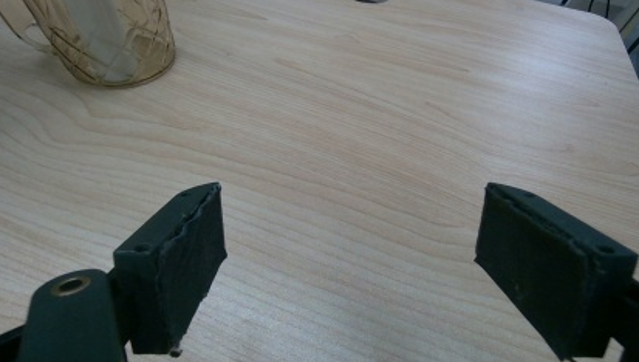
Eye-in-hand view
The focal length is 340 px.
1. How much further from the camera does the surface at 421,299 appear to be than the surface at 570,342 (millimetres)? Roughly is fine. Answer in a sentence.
The surface at 421,299 is more remote from the camera than the surface at 570,342 by 81 mm.
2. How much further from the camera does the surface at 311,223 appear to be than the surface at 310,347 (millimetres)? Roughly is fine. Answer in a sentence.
The surface at 311,223 is more remote from the camera than the surface at 310,347 by 35 mm.
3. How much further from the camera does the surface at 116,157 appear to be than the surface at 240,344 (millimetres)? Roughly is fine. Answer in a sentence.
The surface at 116,157 is more remote from the camera than the surface at 240,344 by 54 mm.
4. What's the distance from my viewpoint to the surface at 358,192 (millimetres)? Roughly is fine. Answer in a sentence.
The distance between the lens and the surface at 358,192 is 182 mm.
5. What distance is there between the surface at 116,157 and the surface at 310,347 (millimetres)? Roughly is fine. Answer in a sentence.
As the crow flies, the surface at 116,157 to the surface at 310,347 is 144 mm.
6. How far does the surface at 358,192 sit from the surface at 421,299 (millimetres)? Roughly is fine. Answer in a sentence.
Measured in 3D, the distance from the surface at 421,299 to the surface at 358,192 is 62 mm.
